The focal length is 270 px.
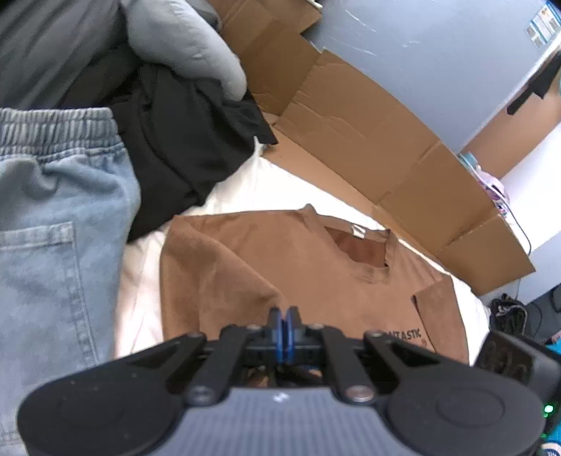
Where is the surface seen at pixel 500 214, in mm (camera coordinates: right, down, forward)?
(494, -44, 460)

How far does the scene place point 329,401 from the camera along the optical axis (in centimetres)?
5.4

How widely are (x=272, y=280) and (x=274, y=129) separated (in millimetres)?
387

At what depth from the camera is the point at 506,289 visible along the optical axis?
0.573m

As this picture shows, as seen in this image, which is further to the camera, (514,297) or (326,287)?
(514,297)

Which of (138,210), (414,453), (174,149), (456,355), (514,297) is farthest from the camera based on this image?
(514,297)

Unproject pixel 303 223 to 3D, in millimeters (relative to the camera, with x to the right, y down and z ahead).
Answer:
(33, -7, 388)

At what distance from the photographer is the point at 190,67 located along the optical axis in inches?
10.96

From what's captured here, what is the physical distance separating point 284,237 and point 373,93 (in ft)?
1.145

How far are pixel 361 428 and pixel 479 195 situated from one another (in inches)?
24.64

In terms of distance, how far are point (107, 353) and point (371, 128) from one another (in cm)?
56.4

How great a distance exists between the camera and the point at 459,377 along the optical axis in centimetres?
5.4

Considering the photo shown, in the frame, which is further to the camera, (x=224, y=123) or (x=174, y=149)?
(x=224, y=123)

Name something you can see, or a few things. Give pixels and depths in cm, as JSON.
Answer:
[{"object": "gray pillow", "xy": [181, 37], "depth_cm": 24.7}, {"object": "cardboard", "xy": [375, 139], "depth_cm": 52.1}, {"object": "brown shirt", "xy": [283, 271], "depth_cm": 32.3}, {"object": "black cloth", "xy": [185, 139], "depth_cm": 27.4}, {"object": "white sheet", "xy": [138, 303], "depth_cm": 21.6}]

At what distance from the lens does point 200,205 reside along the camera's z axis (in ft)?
0.976

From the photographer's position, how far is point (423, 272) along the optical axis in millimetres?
493

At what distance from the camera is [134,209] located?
0.208 metres

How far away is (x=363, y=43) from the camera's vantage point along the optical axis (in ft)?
1.393
